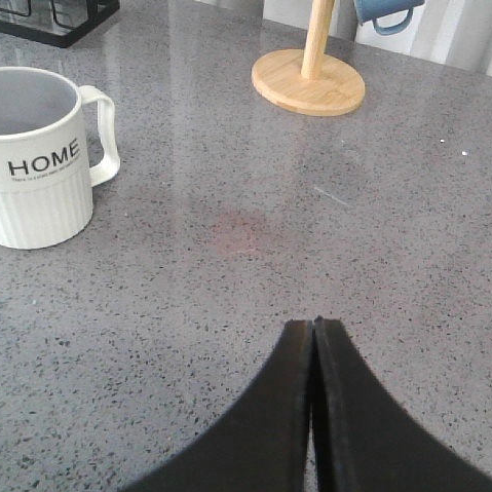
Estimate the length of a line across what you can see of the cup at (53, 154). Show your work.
Physical size: about 11.5 cm
Opposite edges: (53, 72), (53, 243)
Apparent size = 243 - 72 = 171 px
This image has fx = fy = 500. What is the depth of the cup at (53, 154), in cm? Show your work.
Depth = focal length * physical size / apparent size = 500 * 11.5 / 171 = 33.6 cm
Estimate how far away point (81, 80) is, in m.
0.514
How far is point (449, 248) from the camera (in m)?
0.430
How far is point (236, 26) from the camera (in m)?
0.660
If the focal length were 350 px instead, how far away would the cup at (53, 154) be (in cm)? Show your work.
Depth = focal length * physical size / apparent size = 350 * 11.5 / 171 = 23.5 cm
